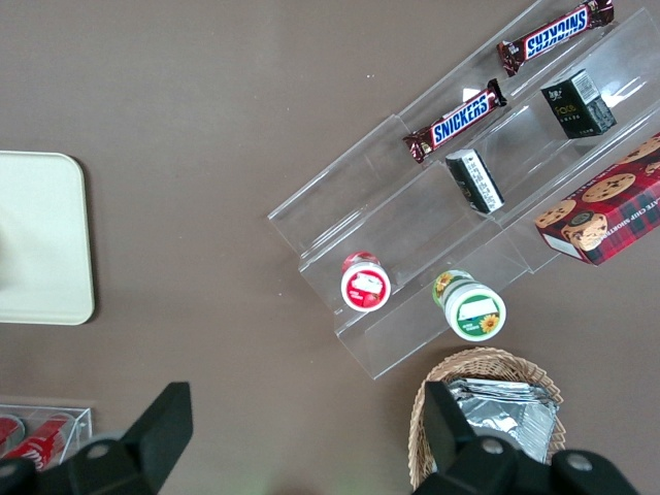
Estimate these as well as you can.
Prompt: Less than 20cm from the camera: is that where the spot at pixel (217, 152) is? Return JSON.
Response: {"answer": false}

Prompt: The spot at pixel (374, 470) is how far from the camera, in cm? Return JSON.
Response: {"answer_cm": 67.7}

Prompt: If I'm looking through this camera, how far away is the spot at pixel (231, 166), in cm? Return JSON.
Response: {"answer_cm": 58.4}

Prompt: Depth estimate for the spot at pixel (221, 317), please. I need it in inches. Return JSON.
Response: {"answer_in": 24.8}

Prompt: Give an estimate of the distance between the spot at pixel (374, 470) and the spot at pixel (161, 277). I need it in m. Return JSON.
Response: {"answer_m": 0.463}

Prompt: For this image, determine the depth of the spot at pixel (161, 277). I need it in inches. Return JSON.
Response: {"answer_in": 24.3}

